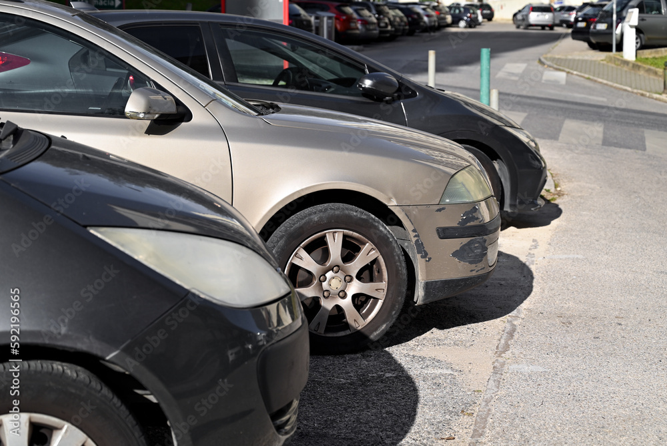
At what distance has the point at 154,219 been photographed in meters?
2.11

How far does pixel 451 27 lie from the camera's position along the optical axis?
48406 mm

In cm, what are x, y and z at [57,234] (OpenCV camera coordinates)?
(-75, 3, 191)

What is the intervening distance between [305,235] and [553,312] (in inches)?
71.1

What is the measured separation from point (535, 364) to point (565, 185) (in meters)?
4.83

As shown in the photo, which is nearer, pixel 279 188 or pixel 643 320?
pixel 279 188

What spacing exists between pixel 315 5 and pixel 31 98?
1018 inches

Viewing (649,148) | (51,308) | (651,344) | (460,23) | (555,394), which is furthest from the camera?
(460,23)

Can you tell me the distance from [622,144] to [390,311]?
809 cm

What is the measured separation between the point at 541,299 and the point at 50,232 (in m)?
3.53

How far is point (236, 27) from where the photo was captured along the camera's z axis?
522 cm

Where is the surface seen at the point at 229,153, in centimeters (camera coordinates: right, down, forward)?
(-51, -34, 344)

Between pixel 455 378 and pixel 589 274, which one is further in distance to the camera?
pixel 589 274

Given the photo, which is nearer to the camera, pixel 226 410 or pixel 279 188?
pixel 226 410

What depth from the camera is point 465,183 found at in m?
3.85

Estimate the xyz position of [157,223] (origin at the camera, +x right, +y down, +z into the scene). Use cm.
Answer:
(-52, 0, 210)

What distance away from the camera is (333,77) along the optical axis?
5.47 meters

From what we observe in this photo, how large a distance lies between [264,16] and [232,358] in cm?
985

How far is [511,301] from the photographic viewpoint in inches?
184

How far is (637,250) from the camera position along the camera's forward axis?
5.71m

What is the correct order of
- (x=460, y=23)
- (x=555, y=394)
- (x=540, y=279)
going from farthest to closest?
(x=460, y=23) > (x=540, y=279) > (x=555, y=394)

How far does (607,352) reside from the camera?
3.82 metres

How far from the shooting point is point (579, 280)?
198 inches
